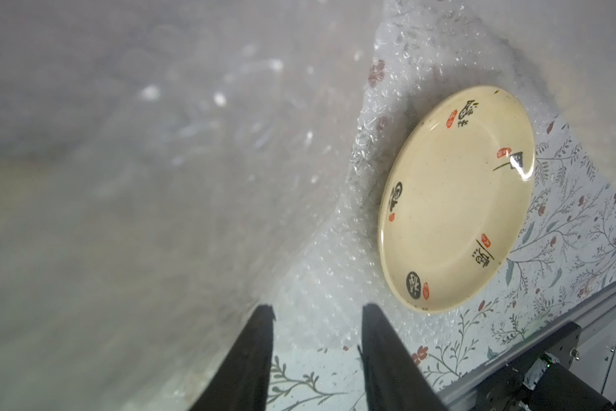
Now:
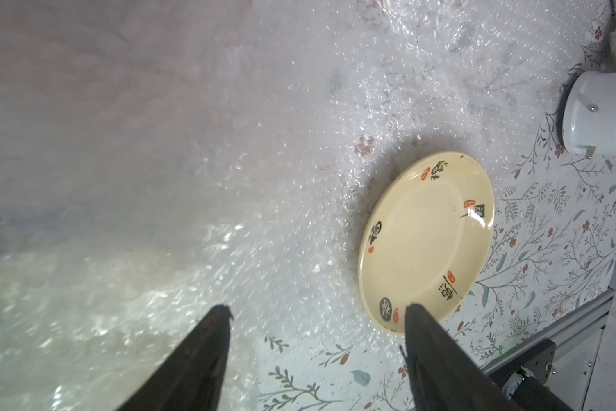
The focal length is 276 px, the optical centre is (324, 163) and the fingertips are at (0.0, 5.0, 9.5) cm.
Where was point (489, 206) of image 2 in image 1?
[528, 154]
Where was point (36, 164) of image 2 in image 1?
out of view
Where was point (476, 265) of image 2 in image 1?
[514, 226]
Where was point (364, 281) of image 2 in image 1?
[387, 255]
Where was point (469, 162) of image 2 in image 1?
[505, 99]
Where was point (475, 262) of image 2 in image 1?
[514, 222]
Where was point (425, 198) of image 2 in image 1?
[452, 149]
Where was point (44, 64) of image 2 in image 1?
out of view
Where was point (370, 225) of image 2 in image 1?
[389, 187]
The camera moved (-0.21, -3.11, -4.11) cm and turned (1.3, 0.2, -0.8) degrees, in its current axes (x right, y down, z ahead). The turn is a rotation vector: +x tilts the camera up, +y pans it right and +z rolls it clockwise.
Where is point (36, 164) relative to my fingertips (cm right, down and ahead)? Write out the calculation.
Same point in image 1: out of view, so can't triangulate
Depth by eye ≈ 11.8 cm
Right of the camera = (x - centre x) · depth / focal length = (36 - 324) · 11.8 / 276 = -12.3 cm
Down from the camera = (y - centre y) · depth / focal length = (164 - 163) · 11.8 / 276 = 0.0 cm
From the fingertips = (right, down, depth) - fingertips = (-12.3, 0.0, 11.8) - (0.0, 5.0, 9.5) = (-12.3, -5.0, 2.3) cm
If I closed now, would that point be between the fingertips? no
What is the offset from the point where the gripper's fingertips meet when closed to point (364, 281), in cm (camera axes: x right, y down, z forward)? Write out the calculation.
Same point in image 1: (387, 255)
Lens distortion: small, but non-square pixels can throw off triangulation
Depth by eye ≈ 20.1 cm
Right of the camera ≈ 3.0 cm
Down from the camera ≈ 8.1 cm
From the fingertips = (right, down, depth) - fingertips = (3.0, 8.1, 20.1) - (0.0, 5.0, 9.5) = (3.0, 3.1, 10.6) cm
If I closed now, would that point be between the fingertips? no
